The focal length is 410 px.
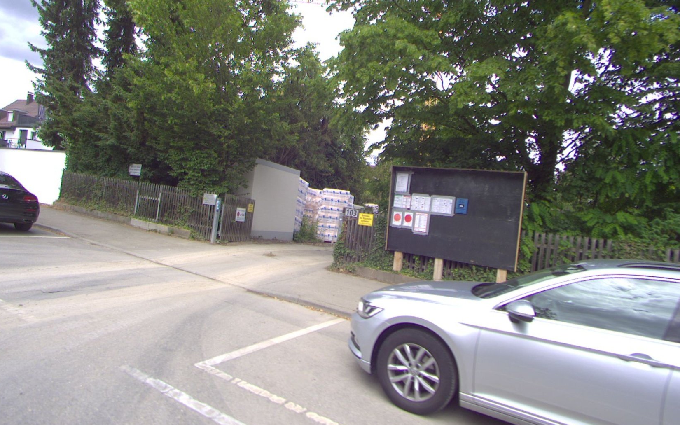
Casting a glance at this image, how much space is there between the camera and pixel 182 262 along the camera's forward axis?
8615mm

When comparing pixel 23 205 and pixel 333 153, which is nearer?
pixel 23 205

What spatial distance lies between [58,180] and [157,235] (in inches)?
358

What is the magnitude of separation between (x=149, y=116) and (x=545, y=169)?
479 inches

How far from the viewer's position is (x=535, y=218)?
25.3 ft

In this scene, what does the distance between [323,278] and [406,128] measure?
167 inches

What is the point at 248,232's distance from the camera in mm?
13234

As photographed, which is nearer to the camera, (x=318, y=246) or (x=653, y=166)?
(x=653, y=166)

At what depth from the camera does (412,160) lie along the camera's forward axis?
1019 centimetres

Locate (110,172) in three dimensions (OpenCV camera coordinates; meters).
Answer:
(-8.22, -1.37, 14.28)

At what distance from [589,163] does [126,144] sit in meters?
13.4

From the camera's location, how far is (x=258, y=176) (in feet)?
46.5

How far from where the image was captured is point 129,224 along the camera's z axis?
43.3 feet

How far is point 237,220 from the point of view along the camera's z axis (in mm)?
12301

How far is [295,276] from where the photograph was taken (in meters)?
8.27

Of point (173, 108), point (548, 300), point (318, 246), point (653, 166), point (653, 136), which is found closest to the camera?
point (548, 300)

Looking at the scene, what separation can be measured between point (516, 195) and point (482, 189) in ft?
1.99

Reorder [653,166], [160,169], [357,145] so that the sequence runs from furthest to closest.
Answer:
[357,145] → [160,169] → [653,166]

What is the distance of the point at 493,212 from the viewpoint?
7.61m

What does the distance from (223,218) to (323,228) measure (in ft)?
28.6

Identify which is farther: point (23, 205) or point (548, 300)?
point (23, 205)

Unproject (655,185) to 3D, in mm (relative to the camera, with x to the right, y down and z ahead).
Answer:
(5255, -434, 6979)

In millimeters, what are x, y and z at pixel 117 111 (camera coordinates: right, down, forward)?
(-7148, -3121, 12805)
